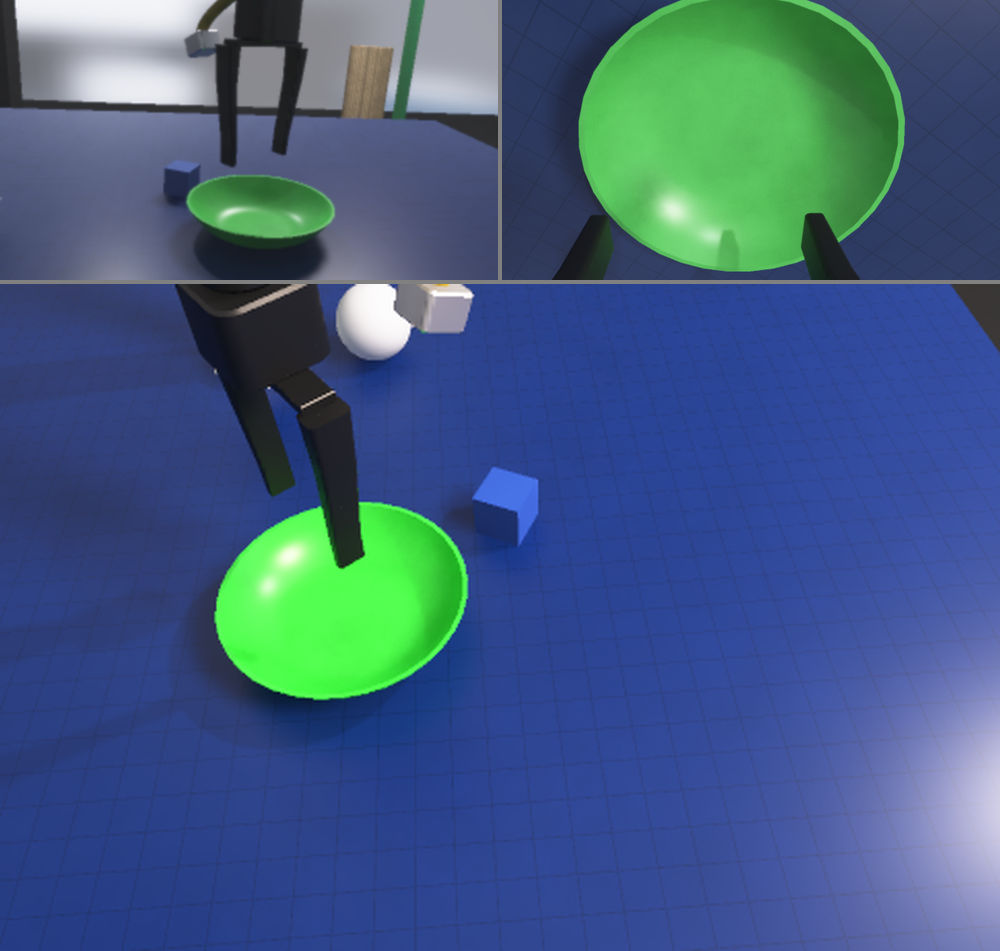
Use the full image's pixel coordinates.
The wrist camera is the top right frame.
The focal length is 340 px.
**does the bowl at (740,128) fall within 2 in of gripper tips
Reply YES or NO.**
NO

